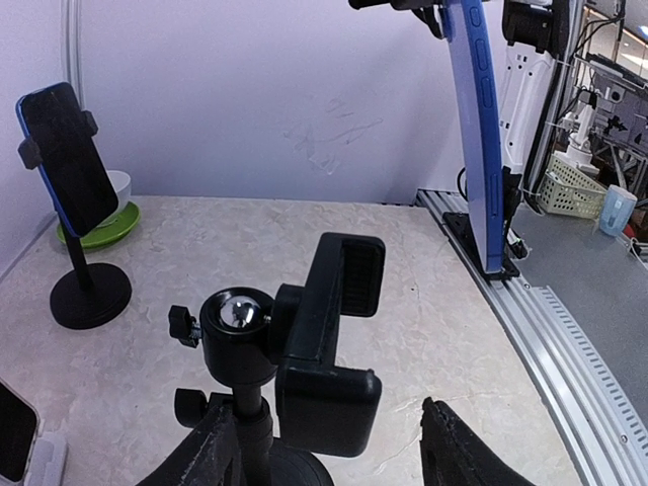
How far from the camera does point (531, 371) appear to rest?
0.354 metres

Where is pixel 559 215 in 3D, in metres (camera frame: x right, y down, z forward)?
(0.574, -0.070, 0.745)

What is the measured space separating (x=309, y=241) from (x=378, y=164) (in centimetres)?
27.6

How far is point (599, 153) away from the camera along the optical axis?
313.9 cm

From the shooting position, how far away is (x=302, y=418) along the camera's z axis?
81 millimetres

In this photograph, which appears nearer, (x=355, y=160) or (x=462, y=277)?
(x=462, y=277)

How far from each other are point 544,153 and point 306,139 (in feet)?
1.793

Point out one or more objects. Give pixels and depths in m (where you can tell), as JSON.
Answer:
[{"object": "empty cradle", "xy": [339, 294]}, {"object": "green plate", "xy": [122, 225], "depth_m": 0.509}]

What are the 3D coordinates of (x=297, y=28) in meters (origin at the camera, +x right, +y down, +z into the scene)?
(-0.050, -0.387, 0.565)

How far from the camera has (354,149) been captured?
2.309 ft

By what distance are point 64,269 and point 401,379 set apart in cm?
46.7

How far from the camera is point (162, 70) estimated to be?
0.575 metres

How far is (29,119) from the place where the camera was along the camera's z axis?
224 mm

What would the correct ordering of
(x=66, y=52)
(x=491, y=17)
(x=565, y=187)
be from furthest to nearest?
1. (x=565, y=187)
2. (x=491, y=17)
3. (x=66, y=52)

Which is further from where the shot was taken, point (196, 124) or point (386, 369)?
point (196, 124)

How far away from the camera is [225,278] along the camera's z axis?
0.451 meters

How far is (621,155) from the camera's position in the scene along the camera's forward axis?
3.053 m

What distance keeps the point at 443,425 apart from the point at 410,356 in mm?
309
